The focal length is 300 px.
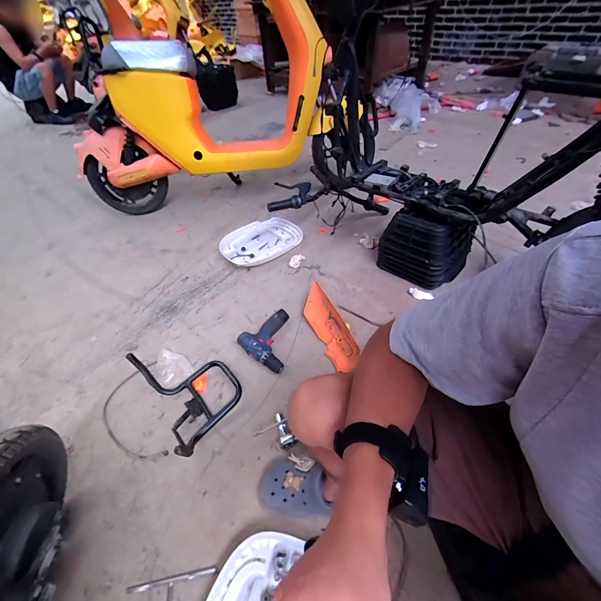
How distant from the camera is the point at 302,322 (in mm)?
1051

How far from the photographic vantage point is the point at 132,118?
1308 mm

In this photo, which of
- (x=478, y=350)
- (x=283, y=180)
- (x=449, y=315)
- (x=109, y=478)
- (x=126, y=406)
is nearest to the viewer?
(x=478, y=350)

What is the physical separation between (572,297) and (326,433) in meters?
0.28

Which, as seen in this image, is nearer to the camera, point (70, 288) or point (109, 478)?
point (109, 478)

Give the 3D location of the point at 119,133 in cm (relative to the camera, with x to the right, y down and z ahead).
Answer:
(-82.0, -75.7, 137.9)

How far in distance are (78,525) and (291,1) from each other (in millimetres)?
1774

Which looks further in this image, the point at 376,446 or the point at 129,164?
the point at 129,164

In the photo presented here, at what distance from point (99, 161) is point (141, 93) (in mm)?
382

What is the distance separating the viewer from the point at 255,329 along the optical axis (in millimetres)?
1040

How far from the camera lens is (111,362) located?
0.99 m

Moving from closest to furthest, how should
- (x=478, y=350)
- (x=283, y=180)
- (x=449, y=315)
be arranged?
1. (x=478, y=350)
2. (x=449, y=315)
3. (x=283, y=180)

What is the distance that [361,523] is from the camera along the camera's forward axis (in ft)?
0.80

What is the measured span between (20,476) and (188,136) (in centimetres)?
135.1

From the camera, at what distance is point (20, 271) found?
1367 millimetres

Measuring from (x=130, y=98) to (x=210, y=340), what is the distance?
107.1 centimetres

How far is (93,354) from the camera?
1009mm

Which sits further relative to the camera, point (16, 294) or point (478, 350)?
point (16, 294)

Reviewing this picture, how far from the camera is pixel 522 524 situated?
0.36 metres

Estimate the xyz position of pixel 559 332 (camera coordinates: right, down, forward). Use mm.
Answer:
(165, 20, 194)

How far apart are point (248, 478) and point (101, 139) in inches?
60.22

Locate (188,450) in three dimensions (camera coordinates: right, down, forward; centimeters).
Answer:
(-24.6, 33.1, 67.0)

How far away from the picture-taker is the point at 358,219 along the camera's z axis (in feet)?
5.16
